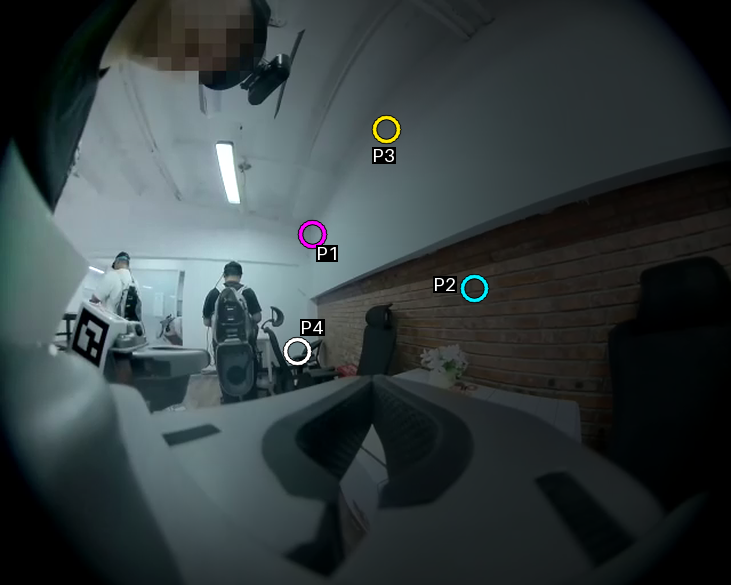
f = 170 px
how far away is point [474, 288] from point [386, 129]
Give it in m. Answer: 1.52 m
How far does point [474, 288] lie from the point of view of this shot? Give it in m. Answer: 0.76 m
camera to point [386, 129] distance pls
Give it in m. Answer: 1.20 m
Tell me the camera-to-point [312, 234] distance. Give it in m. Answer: 3.45 m
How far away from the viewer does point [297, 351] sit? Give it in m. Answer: 3.05 m
